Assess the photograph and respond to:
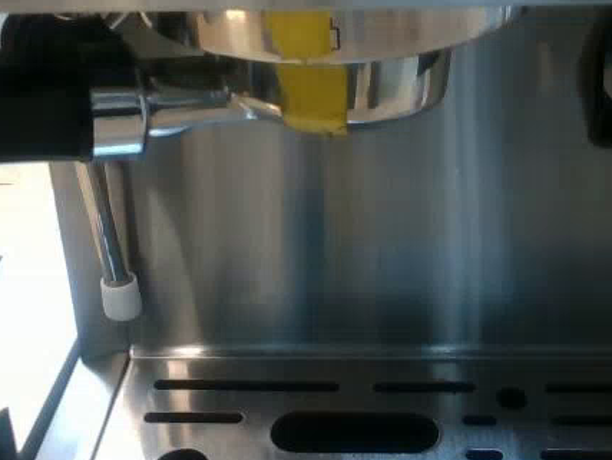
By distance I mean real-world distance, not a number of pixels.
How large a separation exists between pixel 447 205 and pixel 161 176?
0.096 m

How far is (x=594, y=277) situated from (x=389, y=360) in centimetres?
7.9

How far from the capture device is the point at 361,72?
192mm

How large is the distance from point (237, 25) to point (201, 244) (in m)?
0.143

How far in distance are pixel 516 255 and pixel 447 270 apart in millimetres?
24

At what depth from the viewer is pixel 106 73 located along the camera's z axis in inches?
8.26

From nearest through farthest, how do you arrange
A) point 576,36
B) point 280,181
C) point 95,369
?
point 576,36
point 280,181
point 95,369

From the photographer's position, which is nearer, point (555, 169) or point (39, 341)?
point (555, 169)

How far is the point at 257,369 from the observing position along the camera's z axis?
32.1cm

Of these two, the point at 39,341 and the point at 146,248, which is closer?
the point at 146,248

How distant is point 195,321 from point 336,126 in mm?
146

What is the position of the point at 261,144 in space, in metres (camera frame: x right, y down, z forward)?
(-0.014, -0.028, 0.285)

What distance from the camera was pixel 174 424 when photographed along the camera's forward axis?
29.9cm

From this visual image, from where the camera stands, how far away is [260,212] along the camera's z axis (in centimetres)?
29.9

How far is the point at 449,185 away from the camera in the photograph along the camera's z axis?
28.9 centimetres

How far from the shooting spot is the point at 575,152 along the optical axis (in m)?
0.281

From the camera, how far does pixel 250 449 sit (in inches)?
11.31

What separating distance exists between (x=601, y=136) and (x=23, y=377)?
0.745 feet

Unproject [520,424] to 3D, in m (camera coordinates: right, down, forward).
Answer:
(0.072, 0.065, 0.289)

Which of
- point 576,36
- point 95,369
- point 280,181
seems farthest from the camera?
point 95,369

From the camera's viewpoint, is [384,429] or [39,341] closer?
[384,429]

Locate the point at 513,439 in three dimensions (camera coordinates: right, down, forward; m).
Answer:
(0.068, 0.069, 0.284)

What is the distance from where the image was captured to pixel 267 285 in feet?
1.036
